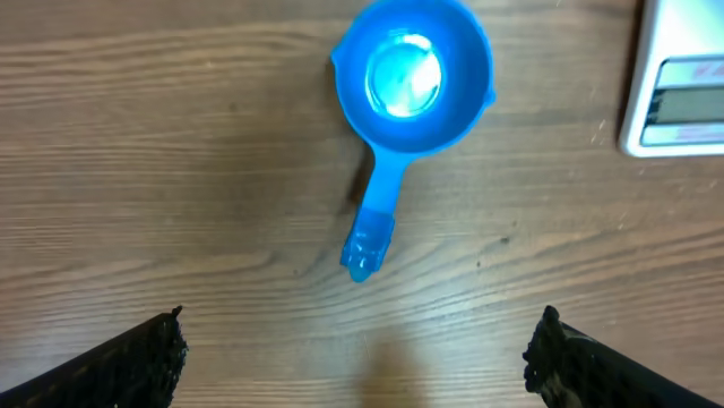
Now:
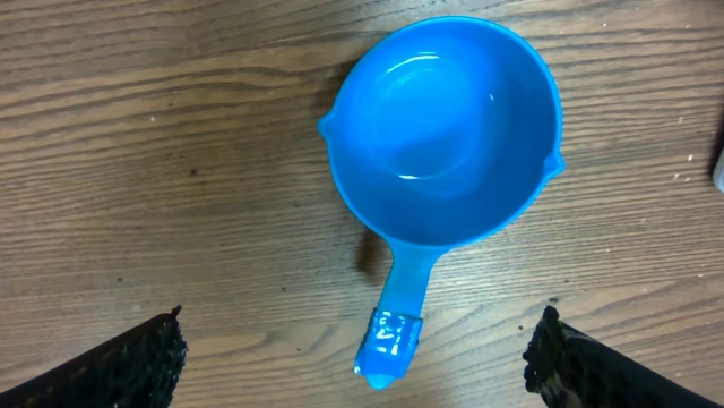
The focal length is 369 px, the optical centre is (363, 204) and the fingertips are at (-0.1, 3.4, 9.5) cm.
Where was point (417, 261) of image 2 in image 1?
[393, 165]
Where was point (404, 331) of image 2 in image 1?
[380, 228]
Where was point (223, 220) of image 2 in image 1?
[249, 148]
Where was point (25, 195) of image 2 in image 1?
[102, 116]
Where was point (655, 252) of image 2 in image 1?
[582, 203]
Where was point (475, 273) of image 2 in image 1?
[441, 210]
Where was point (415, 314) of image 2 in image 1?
[389, 213]
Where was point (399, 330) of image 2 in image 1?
[376, 227]
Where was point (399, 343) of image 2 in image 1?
[376, 240]
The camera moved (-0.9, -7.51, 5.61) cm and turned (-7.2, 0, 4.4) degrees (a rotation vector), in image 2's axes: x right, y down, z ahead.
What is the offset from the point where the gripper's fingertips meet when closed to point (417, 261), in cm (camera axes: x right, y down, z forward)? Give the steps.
Match in image 1: (393, 165)
Lens distortion: small
With the camera's turn undone = (393, 165) rotated by (7.2, 0, -4.4) degrees = (389, 115)
Shift in y = 115 - 261 = -146 px
Pixels from centre = 115 - 204 = -89 px
Depth = (focal length * move down - pixels from centre * move ahead) / shift = (369 * (-7.51) - (-89) * 5.61) / (-146) = (-2771.19 - (-499.29)) / (-146) = -2271.9 / (-146) = 15.6 cm
Right of the camera = (x - centre x) * depth / focal length = (417 - 363) * 15.6 / 369 = 2.3 cm
Down from the camera = (y - centre y) * depth / focal length = (261 - 204) * 15.6 / 369 = 2.4 cm
Offset = (right, down, depth) - fingertips = (2.3, 2.4, 15.6) - (-0.1, 3.4, 9.5) = (2.4, -1.0, 6.1) cm
Between the fingers? no
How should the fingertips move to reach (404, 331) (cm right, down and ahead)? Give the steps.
Match in image 1: (380, 228)
Lens distortion: small
With the camera's turn undone = (380, 228) rotated by (7.2, 0, -4.4) degrees = (380, 180)
Shift in y = 180 - 331 = -151 px
Pixels from centre = 180 - 204 = -24 px
Depth = (focal length * move down - pixels from centre * move ahead) / shift = (369 * (-7.51) - (-24) * 5.61) / (-151) = (-2771.19 - (-134.64)) / (-151) = -2636.55 / (-151) = 17.5 cm
Right of the camera = (x - centre x) * depth / focal length = (404 - 363) * 17.5 / 369 = 1.9 cm
Down from the camera = (y - centre y) * depth / focal length = (331 - 204) * 17.5 / 369 = 6.0 cm
Offset = (right, down, depth) - fingertips = (1.9, 6.0, 17.5) - (-0.1, 3.4, 9.5) = (2.0, 2.6, 8.0) cm
Between the fingers? no
